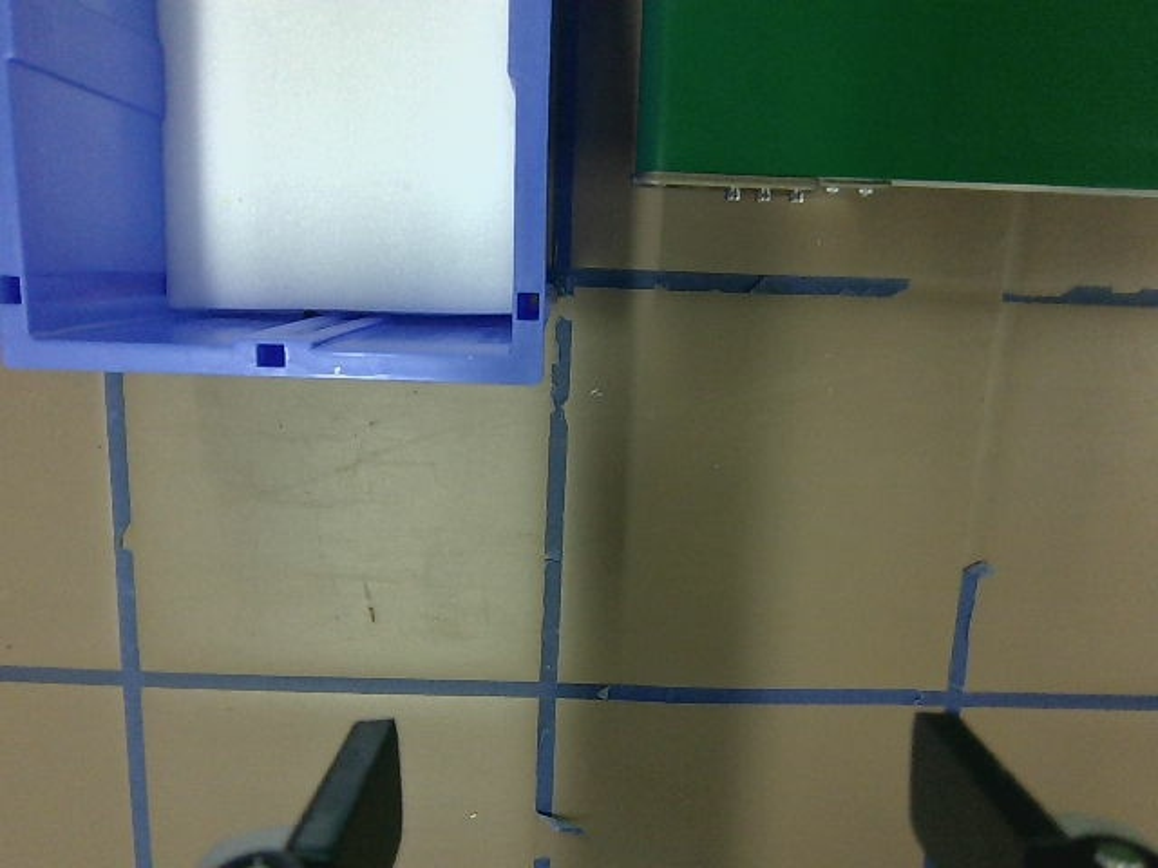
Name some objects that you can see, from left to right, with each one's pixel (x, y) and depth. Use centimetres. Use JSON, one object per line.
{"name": "blue plastic bin", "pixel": [84, 281], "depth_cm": 34.0}
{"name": "green box", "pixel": [735, 93], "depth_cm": 35.7}

